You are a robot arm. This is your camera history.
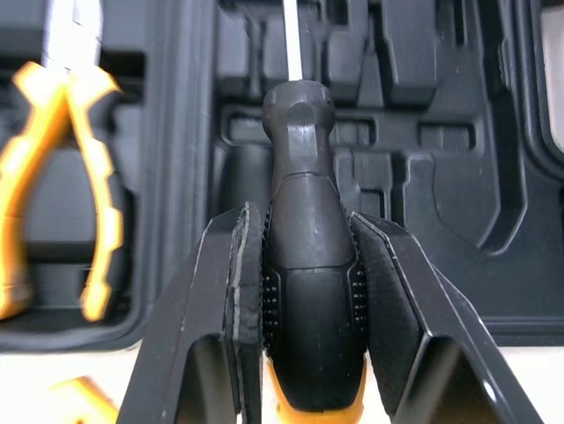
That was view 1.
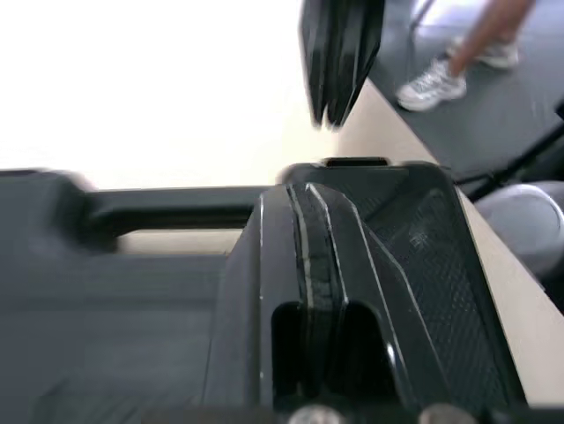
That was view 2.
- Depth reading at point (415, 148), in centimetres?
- Approx. 24.9 cm
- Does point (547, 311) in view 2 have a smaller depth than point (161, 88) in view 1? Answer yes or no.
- No
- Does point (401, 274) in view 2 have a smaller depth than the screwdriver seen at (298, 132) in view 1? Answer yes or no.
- Yes
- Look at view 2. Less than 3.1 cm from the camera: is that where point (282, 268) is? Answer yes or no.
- No
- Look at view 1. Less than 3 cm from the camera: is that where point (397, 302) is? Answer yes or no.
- No
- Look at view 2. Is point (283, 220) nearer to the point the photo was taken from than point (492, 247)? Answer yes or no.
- Yes
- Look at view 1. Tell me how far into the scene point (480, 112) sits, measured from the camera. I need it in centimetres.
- Approx. 15.0 cm
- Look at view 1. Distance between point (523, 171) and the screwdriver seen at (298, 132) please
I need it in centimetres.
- Approx. 10.8 cm
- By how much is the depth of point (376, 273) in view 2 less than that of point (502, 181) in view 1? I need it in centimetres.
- 8.8 cm
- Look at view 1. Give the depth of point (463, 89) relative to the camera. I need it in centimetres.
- Approx. 15.1 cm
